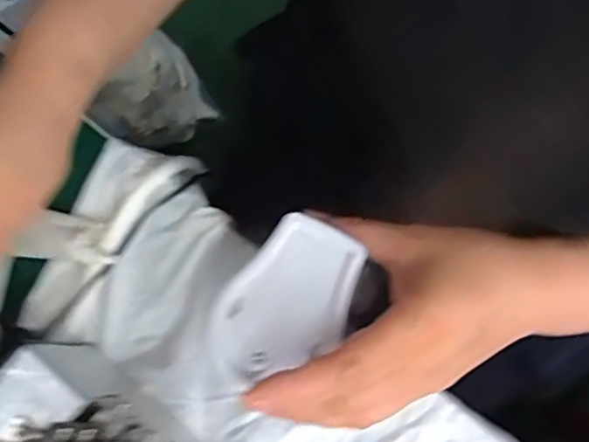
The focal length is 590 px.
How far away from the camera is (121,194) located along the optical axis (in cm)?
35.3

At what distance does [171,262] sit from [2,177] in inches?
4.04

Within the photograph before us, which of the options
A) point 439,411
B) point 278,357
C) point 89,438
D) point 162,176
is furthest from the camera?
point 162,176

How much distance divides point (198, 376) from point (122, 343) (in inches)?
1.96

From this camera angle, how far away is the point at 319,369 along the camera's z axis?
0.26m

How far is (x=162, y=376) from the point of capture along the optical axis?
0.33 m

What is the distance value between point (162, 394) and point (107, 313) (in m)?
0.06

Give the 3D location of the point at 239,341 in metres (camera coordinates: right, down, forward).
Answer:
(-0.027, 0.060, 0.293)

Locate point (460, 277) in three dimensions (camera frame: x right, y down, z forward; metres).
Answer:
(0.078, 0.027, 0.279)

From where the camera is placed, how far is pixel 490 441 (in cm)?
32.1

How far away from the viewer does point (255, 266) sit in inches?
11.79

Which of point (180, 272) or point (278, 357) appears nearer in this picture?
point (278, 357)

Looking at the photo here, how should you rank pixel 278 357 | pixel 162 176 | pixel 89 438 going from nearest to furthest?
pixel 89 438 < pixel 278 357 < pixel 162 176

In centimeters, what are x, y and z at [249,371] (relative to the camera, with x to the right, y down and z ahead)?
(-2.2, 7.3, 28.7)

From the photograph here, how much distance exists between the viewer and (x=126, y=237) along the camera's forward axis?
0.35 m

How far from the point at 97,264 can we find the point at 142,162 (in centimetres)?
6.8

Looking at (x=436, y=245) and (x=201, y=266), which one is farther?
(x=201, y=266)

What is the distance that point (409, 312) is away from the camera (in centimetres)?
27.0

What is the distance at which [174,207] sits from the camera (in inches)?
14.21

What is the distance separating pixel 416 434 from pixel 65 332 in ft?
0.67

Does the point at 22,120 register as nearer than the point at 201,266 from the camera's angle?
Yes

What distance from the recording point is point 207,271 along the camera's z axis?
34.7 centimetres

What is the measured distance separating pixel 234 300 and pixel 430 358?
0.10 meters
